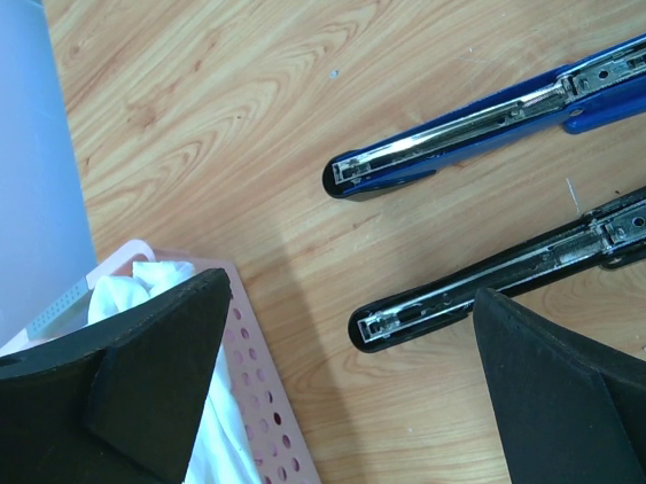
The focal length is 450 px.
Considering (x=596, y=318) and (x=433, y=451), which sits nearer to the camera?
(x=596, y=318)

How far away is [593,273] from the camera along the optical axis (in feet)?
0.735

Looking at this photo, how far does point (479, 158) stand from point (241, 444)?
20.2 centimetres

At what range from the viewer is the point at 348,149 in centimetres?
30.3

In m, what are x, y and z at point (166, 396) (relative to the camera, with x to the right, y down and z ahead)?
(-0.036, 0.036, 0.105)

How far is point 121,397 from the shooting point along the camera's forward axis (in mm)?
86

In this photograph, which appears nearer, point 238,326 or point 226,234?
point 238,326

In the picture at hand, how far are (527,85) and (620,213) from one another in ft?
0.257

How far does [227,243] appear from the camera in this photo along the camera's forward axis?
1.160 feet

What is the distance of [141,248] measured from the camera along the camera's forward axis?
27.8cm

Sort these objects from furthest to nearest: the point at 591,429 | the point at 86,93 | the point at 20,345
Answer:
the point at 86,93, the point at 20,345, the point at 591,429

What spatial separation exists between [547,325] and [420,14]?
24.1cm

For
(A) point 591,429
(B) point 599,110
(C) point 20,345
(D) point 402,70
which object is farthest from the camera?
(C) point 20,345

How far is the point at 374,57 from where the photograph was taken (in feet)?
0.970

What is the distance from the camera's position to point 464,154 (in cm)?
24.9

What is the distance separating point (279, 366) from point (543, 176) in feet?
0.700

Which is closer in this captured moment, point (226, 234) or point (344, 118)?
point (344, 118)

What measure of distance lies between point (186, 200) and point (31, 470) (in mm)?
328

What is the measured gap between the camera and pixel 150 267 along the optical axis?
25.3 cm

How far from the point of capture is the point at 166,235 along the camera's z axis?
389 millimetres

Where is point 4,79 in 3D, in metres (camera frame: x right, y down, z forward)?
(-0.325, -0.166, 0.467)

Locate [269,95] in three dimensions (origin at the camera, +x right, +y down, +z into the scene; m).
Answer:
(-0.040, -0.111, 0.340)

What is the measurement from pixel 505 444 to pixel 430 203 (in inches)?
6.76
